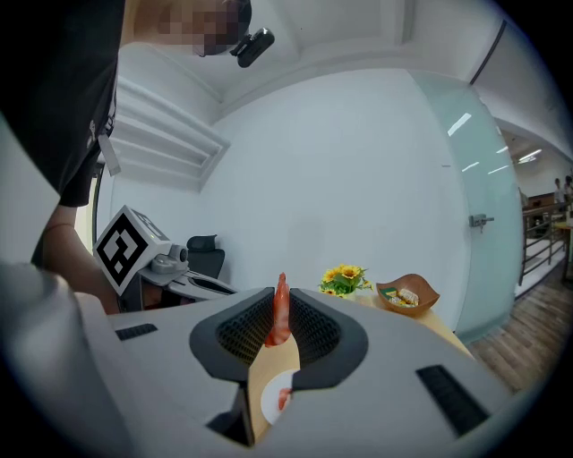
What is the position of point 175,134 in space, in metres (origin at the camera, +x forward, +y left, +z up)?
(0.911, 1.018, 0.857)

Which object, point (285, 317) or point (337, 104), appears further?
point (337, 104)

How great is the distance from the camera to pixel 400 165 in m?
0.694

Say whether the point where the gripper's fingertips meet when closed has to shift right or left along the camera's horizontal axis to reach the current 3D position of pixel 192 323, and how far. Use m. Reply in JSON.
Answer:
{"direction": "left", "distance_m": 0.038}

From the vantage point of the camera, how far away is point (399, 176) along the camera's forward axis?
2.296 ft

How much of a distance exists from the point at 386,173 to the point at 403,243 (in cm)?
46.5

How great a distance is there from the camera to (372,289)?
43.2 centimetres

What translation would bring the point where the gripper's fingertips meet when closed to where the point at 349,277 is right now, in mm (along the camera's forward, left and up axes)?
(331, -237, -131)

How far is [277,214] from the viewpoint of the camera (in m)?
1.039

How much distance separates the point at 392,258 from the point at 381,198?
0.397 meters

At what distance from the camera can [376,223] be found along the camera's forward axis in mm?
767

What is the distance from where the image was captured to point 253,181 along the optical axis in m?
1.130

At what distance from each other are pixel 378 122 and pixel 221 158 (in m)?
1.491

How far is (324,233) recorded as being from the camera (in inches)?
35.50

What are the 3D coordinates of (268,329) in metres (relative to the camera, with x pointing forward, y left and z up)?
(0.092, 0.013, -0.083)

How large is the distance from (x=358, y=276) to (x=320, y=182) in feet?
2.226

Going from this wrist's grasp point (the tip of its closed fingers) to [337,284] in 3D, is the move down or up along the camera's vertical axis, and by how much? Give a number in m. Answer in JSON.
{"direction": "down", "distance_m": 0.163}

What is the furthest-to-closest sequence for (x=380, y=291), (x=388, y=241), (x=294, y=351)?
(x=388, y=241) > (x=380, y=291) > (x=294, y=351)

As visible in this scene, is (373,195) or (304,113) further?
(304,113)

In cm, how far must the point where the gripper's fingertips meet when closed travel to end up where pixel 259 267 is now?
106.8

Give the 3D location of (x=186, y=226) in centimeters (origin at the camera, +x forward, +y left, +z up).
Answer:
(128.1, 106.6, -0.6)

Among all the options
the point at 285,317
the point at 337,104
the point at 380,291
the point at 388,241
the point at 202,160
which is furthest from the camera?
the point at 202,160

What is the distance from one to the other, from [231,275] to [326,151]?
1.376 m

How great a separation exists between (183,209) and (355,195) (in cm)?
163.2

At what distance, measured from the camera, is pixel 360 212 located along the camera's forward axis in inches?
31.81

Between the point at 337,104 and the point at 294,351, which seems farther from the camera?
the point at 337,104

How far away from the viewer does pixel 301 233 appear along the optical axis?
3.172ft
